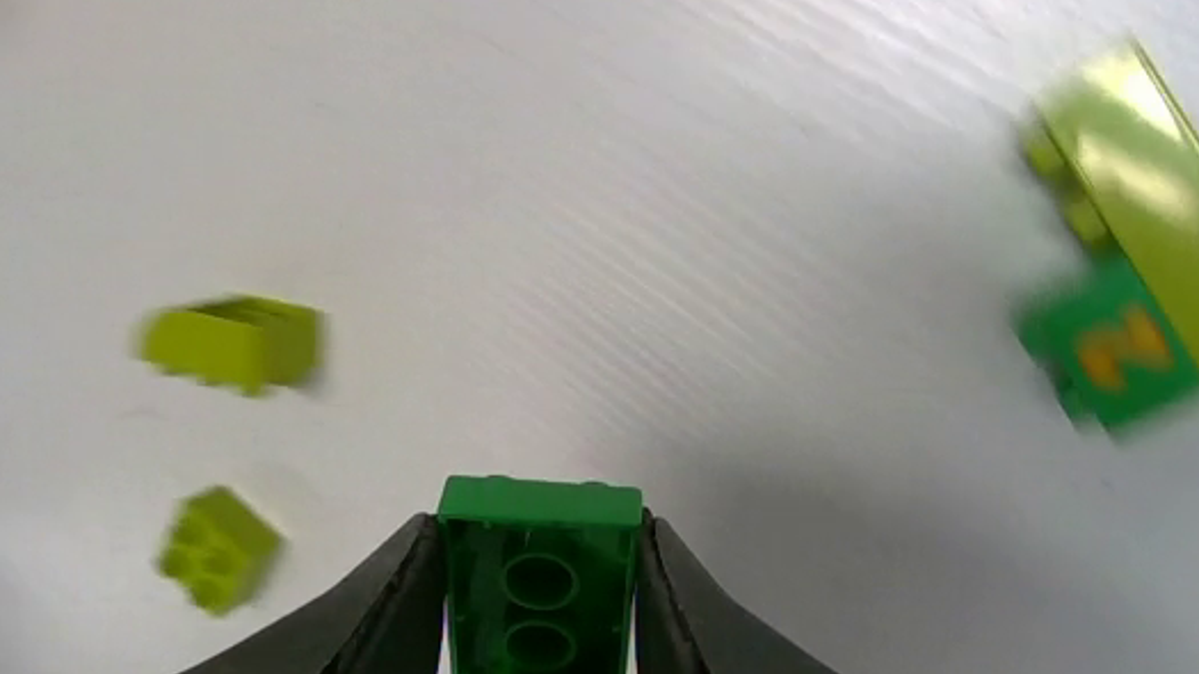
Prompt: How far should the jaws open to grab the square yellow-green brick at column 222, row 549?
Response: ~0.037m

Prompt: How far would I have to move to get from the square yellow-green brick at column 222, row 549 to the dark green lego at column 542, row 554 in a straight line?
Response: ~0.200m

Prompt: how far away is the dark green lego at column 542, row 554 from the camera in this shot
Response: ~0.140m

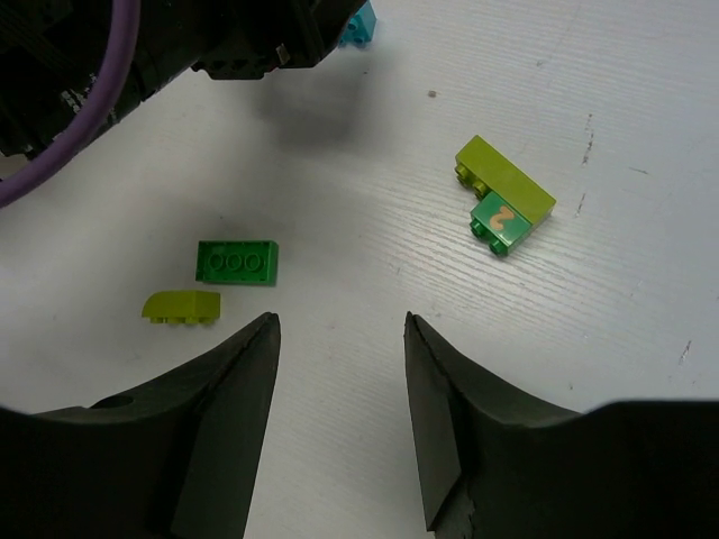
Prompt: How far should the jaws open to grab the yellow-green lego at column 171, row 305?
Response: ~0.024m

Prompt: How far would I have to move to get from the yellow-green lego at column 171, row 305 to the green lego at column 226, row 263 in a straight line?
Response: ~0.050m

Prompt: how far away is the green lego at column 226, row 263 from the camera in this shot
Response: ~0.334m

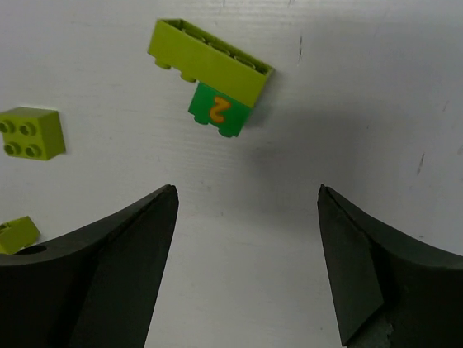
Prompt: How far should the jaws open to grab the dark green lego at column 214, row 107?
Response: ~0.018m

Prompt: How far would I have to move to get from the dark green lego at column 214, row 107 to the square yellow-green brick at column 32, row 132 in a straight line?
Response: ~0.134m

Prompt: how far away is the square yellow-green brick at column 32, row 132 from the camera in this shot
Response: ~0.215m

